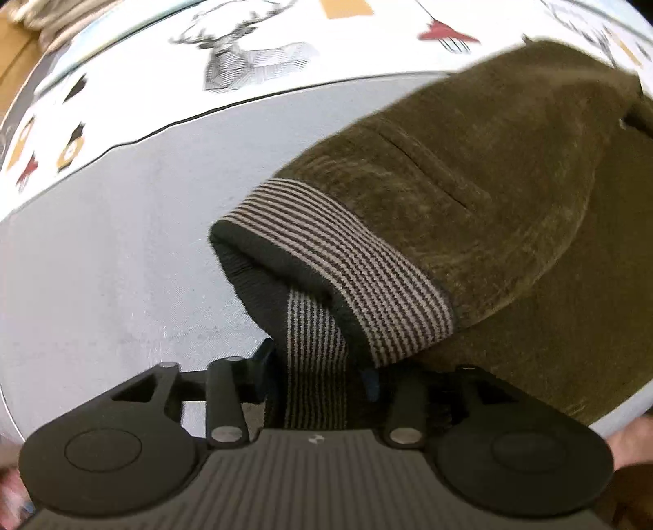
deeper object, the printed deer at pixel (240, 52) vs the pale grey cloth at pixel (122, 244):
The printed deer
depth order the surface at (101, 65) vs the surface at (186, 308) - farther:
The surface at (101, 65)
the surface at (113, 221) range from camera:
9.3 inches
